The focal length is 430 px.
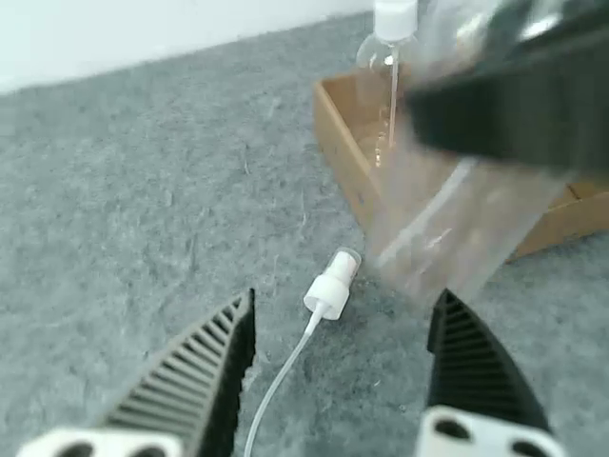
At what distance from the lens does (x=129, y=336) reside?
25.0cm

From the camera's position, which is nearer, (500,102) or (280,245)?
(500,102)

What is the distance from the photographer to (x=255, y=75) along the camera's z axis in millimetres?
368

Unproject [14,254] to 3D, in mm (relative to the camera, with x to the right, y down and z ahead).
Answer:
(-193, 15, 287)

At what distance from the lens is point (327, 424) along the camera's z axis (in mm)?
218

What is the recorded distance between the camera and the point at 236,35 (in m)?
0.415

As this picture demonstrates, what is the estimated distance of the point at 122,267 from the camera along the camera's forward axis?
0.904ft

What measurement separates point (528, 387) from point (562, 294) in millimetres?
180

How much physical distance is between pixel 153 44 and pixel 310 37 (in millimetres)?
148

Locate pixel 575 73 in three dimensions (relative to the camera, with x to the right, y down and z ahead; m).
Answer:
(0.041, -0.024, 0.066)

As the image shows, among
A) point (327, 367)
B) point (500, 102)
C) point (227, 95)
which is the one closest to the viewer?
point (500, 102)

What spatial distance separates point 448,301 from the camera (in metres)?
0.122

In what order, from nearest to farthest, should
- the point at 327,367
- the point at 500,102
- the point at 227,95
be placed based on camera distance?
the point at 500,102
the point at 327,367
the point at 227,95

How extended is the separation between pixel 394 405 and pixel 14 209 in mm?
288

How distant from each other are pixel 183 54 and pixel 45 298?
0.241m

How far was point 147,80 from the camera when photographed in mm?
375

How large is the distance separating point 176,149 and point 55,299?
0.440 feet

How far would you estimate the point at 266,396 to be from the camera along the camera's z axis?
0.744 feet

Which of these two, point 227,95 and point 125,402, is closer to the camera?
point 125,402

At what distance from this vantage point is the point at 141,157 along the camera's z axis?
12.87 inches

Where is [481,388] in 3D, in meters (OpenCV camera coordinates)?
(0.035, 0.031, 0.086)

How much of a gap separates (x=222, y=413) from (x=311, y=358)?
0.490 ft

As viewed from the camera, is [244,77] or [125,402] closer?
[125,402]
